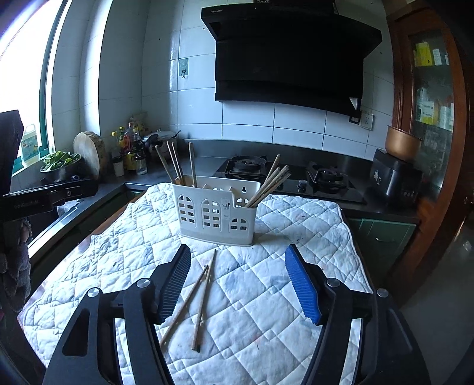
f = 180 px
the white slotted utensil holder located at column 213, row 213 width, estimated - 18.4 cm
farther from viewpoint the round wooden board located at column 89, row 144 vs the white slotted utensil holder located at column 213, row 213 - the round wooden board
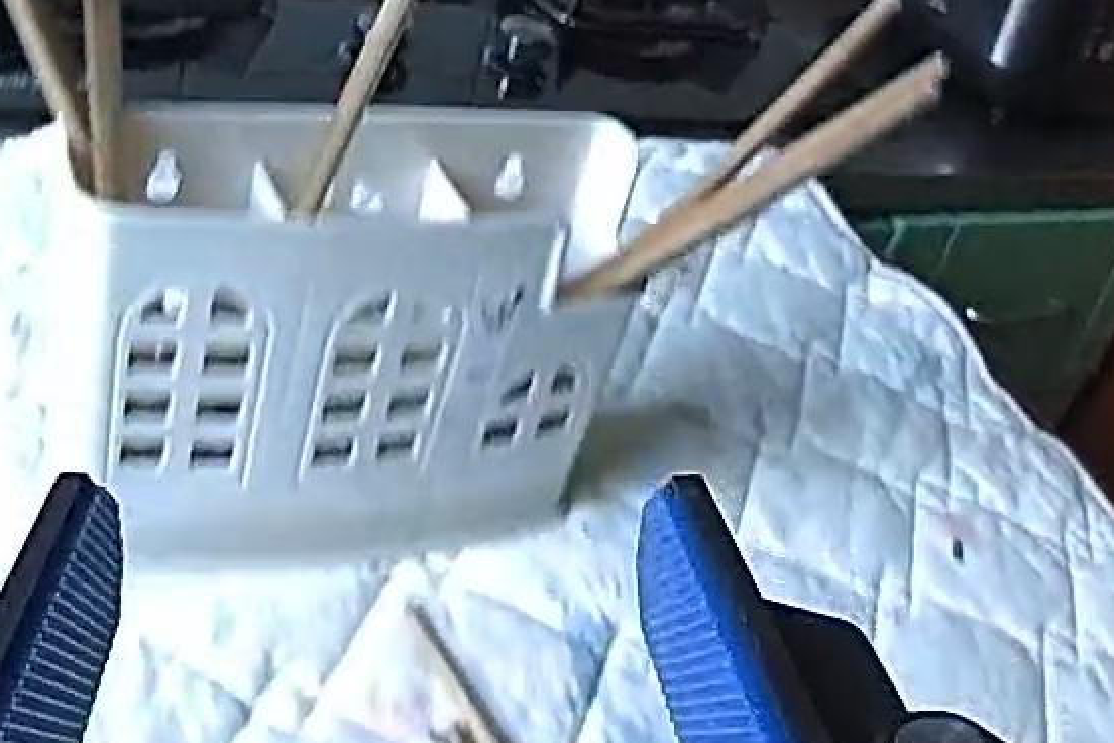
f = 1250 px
the white utensil holder located at column 382, row 374 width, estimated - 13.1 cm
